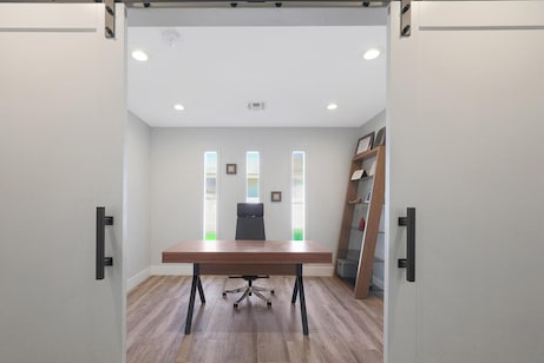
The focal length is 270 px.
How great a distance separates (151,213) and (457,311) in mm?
4401

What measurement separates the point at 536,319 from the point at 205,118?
13.2 feet

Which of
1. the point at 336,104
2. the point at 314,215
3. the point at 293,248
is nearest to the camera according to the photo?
the point at 293,248

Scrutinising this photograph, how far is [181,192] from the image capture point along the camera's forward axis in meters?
4.62

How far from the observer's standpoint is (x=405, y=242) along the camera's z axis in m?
1.21

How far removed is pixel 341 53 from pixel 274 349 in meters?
2.54

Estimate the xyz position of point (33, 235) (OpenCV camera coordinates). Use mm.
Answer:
(-1058, 241, 1118)

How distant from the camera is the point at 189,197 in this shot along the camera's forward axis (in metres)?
4.62

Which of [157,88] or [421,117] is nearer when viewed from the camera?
[421,117]

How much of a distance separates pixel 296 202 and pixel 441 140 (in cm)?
356

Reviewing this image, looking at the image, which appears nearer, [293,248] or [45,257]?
[45,257]

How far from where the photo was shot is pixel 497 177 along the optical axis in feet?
4.11

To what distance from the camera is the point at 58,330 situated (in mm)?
1075

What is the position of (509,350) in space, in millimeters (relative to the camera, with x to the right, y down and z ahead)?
(1011, 734, 1178)

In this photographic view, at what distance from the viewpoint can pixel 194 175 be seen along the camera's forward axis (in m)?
4.65

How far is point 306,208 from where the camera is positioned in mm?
4739

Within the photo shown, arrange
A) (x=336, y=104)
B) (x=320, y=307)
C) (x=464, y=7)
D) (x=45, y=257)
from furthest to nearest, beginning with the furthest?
(x=336, y=104)
(x=320, y=307)
(x=464, y=7)
(x=45, y=257)

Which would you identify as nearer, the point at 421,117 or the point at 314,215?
the point at 421,117

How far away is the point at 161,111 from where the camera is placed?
3899 mm

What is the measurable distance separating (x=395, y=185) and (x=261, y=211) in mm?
2562

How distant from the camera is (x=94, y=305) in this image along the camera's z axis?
109 cm

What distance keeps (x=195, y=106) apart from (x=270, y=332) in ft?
9.62

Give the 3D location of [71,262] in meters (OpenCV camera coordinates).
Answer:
(-0.89, 0.36, 1.11)
